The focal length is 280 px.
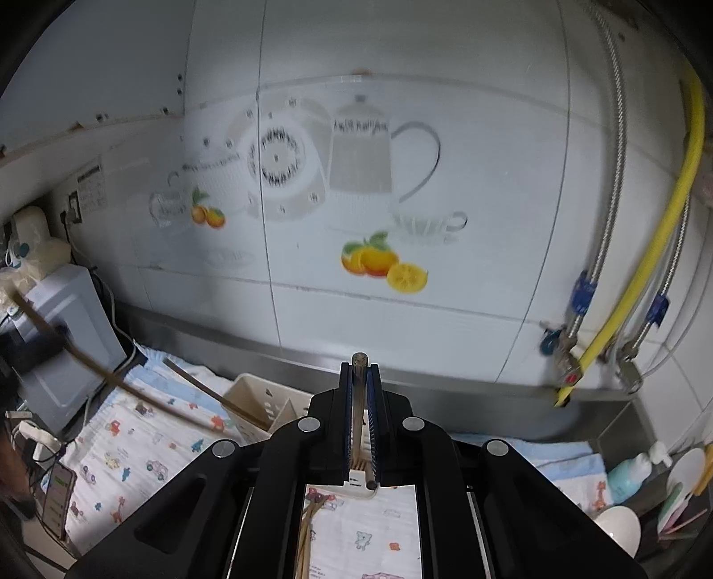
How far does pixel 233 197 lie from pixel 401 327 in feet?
0.88

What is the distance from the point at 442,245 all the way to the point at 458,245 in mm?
18

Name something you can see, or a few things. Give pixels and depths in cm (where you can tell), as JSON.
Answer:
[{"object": "microwave", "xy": [95, 327]}, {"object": "cream utensil holder", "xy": [263, 401], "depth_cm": 33.5}, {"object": "yellow hose", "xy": [642, 267]}, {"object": "phone", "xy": [58, 490]}]

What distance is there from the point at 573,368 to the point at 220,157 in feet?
1.58

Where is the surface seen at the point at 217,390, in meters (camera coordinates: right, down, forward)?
(-0.249, 0.158, 0.433)

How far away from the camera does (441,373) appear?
365mm

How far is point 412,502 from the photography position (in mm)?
301

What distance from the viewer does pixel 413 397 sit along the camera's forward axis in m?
0.36

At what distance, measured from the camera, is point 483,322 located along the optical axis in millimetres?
308

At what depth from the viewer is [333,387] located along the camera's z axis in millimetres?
391

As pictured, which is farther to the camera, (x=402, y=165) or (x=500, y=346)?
(x=500, y=346)

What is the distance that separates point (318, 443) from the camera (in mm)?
74

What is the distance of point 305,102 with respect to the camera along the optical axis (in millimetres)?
224

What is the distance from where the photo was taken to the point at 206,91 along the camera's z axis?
22.6cm

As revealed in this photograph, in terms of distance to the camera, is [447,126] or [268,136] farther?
[268,136]

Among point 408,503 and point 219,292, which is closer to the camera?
point 408,503

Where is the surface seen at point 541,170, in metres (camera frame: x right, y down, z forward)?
(0.185, -0.132, 0.203)

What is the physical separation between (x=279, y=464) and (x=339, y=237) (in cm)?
26.2
